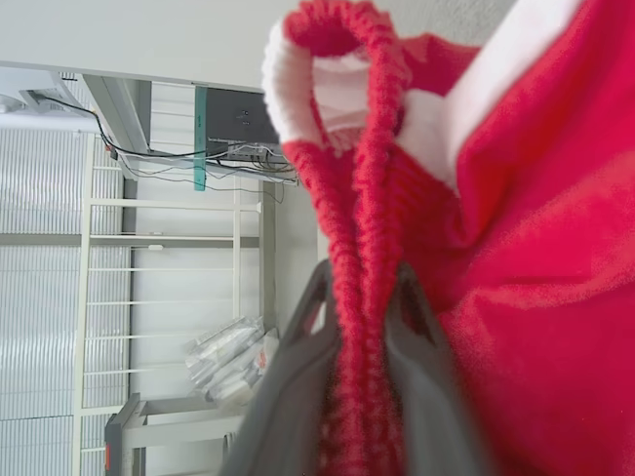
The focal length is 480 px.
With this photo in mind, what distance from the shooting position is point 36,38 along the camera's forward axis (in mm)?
976

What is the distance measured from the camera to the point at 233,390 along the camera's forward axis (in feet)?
9.155

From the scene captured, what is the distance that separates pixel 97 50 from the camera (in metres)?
1.023

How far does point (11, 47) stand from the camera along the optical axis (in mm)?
999

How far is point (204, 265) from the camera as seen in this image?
294.0 centimetres

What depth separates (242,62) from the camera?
106.6 centimetres

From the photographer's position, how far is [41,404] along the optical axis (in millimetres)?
2083

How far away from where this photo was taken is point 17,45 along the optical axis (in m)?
0.993
